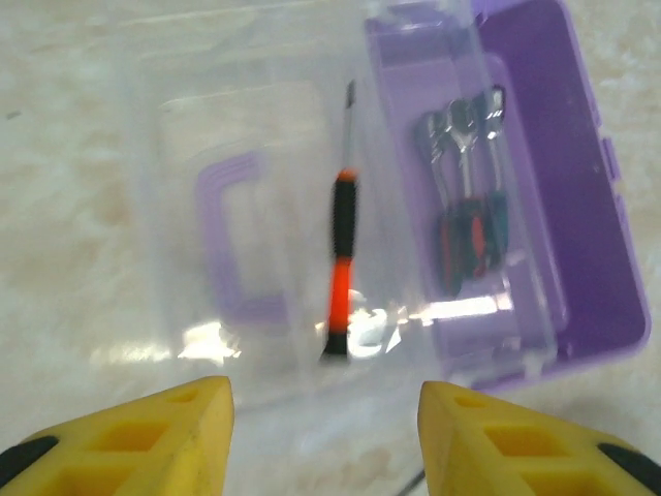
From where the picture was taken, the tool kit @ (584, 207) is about 0.302 metres away.
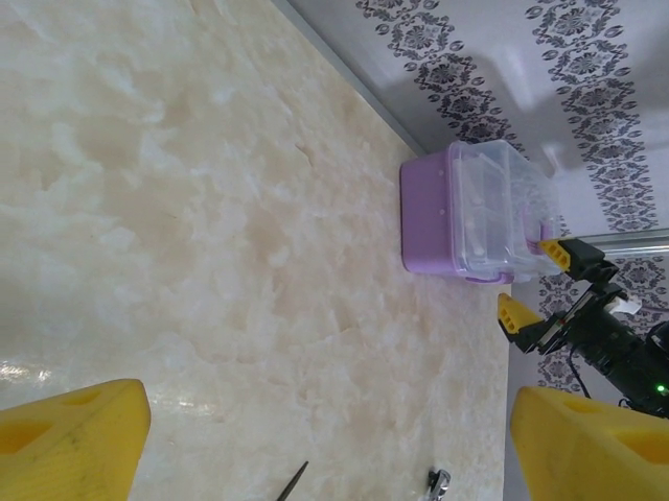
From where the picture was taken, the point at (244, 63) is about 0.337 metres away.
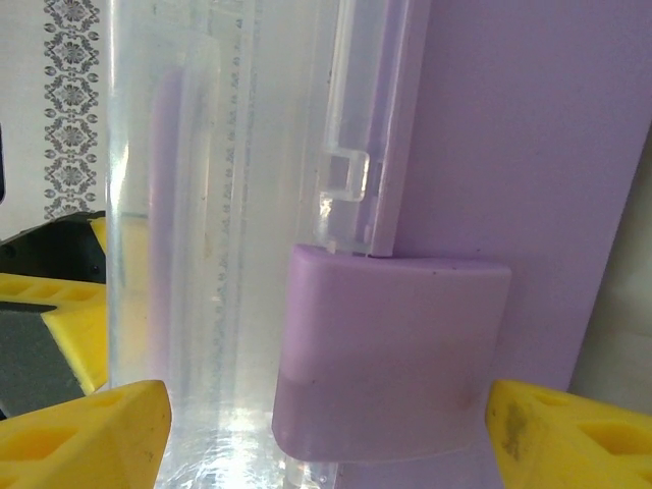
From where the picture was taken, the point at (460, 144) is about 0.093 metres away.
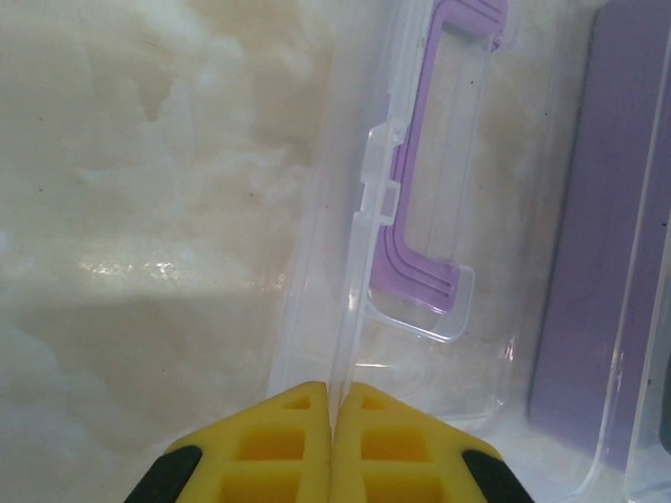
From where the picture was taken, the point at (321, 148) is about 0.140 metres away.
